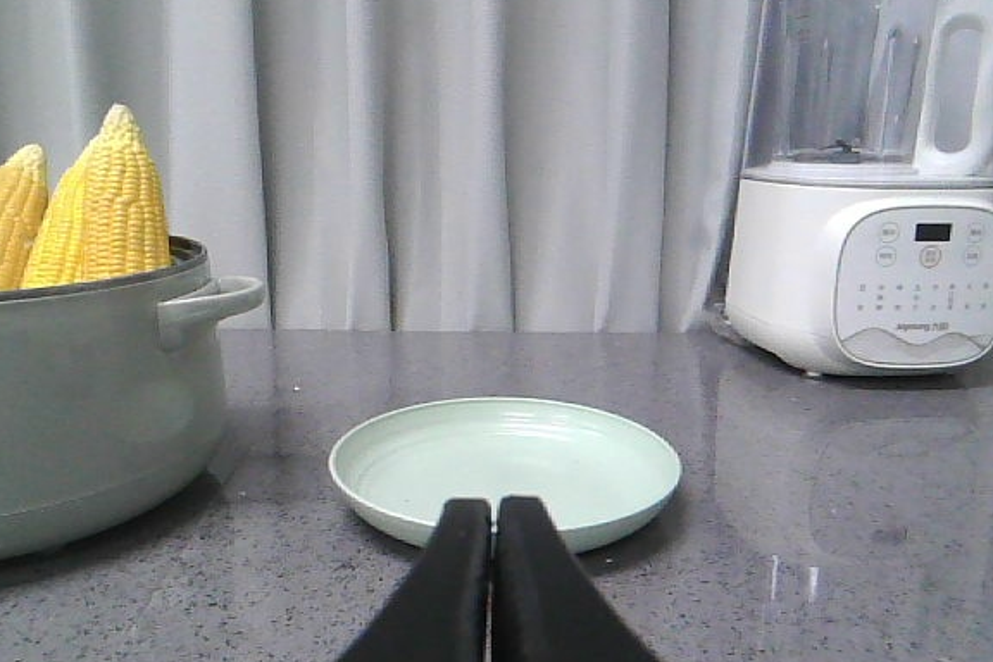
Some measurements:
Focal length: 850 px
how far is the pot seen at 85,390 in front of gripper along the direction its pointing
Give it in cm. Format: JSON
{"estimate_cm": 25.9}
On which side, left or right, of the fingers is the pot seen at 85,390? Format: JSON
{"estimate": "left"}
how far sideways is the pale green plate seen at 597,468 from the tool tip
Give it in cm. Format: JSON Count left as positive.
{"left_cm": -6.5}
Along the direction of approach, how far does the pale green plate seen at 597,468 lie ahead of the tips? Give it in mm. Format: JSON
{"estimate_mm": 349}
